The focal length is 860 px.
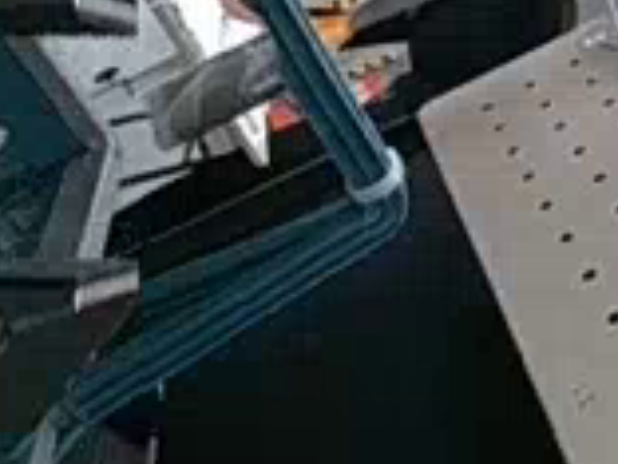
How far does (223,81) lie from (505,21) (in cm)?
118.4

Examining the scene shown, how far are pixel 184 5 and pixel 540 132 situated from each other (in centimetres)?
112.3

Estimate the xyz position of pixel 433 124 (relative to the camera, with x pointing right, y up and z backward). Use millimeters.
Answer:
(75, 64, -510)

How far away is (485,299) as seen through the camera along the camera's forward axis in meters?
0.477

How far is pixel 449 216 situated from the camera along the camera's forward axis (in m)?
0.553

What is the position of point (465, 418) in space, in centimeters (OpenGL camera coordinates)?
(7.7, -9.1, -42.6)

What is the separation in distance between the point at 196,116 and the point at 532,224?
0.613 feet

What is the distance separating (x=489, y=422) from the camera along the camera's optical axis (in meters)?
0.415

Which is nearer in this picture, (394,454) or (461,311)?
(394,454)

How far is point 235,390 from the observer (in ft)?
1.854

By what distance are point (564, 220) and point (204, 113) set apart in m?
0.198

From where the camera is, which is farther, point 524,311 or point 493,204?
point 493,204

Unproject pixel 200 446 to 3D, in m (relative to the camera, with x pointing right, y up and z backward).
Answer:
(-0.061, -0.126, -0.551)

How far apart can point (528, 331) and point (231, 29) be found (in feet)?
4.710

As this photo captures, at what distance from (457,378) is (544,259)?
3.92 inches

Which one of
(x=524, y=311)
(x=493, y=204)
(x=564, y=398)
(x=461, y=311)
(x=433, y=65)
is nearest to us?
(x=564, y=398)

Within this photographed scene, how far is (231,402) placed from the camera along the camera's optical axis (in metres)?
0.558

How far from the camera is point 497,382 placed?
0.429m

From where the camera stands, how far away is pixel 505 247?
396 millimetres

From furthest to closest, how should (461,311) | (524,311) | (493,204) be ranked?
(461,311) → (493,204) → (524,311)

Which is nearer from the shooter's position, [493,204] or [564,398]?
[564,398]

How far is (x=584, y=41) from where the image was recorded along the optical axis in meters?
0.496

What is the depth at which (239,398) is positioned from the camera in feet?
1.828
